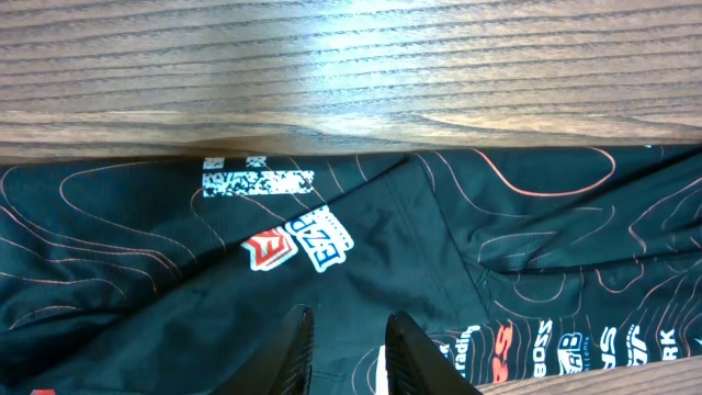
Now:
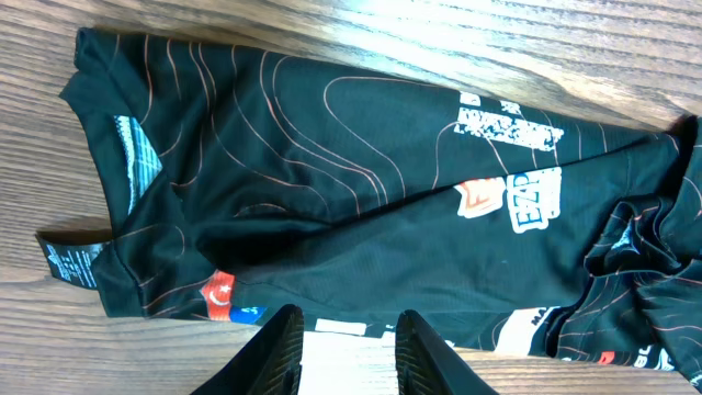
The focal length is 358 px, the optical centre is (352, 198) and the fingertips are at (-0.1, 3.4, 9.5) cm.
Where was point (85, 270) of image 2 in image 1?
out of view
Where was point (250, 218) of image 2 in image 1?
[32, 326]
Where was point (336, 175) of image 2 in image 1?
[116, 262]
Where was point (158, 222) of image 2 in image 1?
out of view
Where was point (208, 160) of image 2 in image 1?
out of view
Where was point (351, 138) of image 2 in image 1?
[110, 227]
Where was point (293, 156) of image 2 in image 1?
[59, 255]
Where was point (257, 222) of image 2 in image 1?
[43, 327]
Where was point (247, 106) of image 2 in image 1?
out of view
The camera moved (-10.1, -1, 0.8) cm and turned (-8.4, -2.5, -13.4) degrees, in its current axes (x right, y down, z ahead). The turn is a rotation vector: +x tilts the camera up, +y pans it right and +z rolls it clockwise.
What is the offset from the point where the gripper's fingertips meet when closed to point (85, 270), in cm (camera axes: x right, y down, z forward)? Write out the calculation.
In image 1: out of view, so can't triangulate
Depth by eye ≈ 18.5 cm
Right of the camera ≈ -14.0 cm
Down from the camera ≈ 3.8 cm
From the fingertips = (right, down, depth) - fingertips = (-14.0, 3.8, 18.5) - (-0.1, 3.4, 9.5) = (-13.9, 0.4, 9.0) cm
Between the fingers? no
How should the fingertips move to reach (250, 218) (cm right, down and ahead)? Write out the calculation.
In image 1: (32, 326)
Lens distortion: small
Corrected for the turn = (32, 326) rotated by (8.4, 2.5, 13.4) degrees = (53, 196)
Disparity in x = 53 - 250 = -197 px
Pixels from centre = 53 - 352 = -299 px
Depth = (focal length · move right - pixels from centre · move ahead) / disparity = (358 · (-10.1) - (-299) · 0.8) / (-197) = (-3615.8 - (-239.2)) / (-197) = -3376.6 / (-197) = 17.1 cm
Right of the camera = (x - centre x) · depth / focal length = (250 - 352) · 17.1 / 358 = -4.9 cm
Down from the camera = (y - centre y) · depth / focal length = (218 - 198) · 17.1 / 358 = 1.0 cm
From the fingertips = (right, down, depth) - fingertips = (-4.9, 1.0, 17.1) - (-0.1, 3.4, 9.5) = (-4.8, -2.4, 7.6) cm
Between the fingers? no
